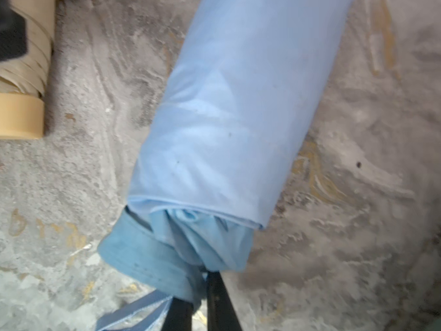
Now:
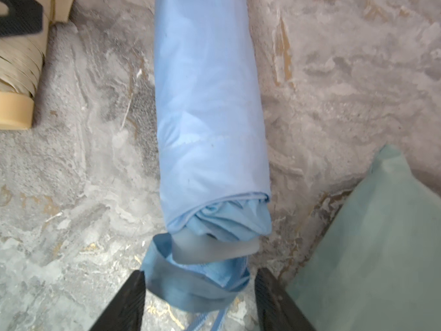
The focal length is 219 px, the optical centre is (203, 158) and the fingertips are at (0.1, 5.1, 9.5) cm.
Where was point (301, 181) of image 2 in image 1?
[412, 207]
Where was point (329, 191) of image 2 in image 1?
out of view
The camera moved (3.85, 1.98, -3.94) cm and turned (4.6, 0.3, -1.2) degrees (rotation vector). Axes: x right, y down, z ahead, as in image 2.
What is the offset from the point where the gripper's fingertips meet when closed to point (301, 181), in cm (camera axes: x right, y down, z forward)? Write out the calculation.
In image 1: (412, 207)
Lens distortion: small
Without the rotation = (412, 207) rotated by (-4.6, -0.3, 1.2) degrees = (413, 230)
Shift in x = 413 - 301 = 112 px
Pixels from centre = 413 - 203 = 210 px
Depth = (focal length · move right - pixels from centre · move ahead) / shift = (219 · 3.85 - 210 · (-3.94)) / 112 = (843.15 - (-827.4)) / 112 = 1670.55 / 112 = 14.9 cm
Right of the camera = (x - centre x) · depth / focal length = (301 - 203) · 14.9 / 219 = 6.7 cm
Down from the camera = (y - centre y) · depth / focal length = (181 - 158) · 14.9 / 219 = 1.6 cm
From the fingertips = (right, down, depth) - fingertips = (6.7, 1.6, 14.9) - (0.1, 5.1, 9.5) = (6.6, -3.5, 5.4) cm
Between the fingers? no
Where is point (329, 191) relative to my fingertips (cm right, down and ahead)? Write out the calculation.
In image 1: out of view, so can't triangulate
Estimated depth ≈ 14.5 cm
Right of the camera = (x - centre x) · depth / focal length = (329 - 203) · 14.5 / 219 = 8.3 cm
Down from the camera = (y - centre y) · depth / focal length = (191 - 158) · 14.5 / 219 = 2.2 cm
From the fingertips = (right, down, depth) - fingertips = (8.3, 2.2, 14.5) - (0.1, 5.1, 9.5) = (8.2, -2.9, 5.0) cm
Between the fingers? no
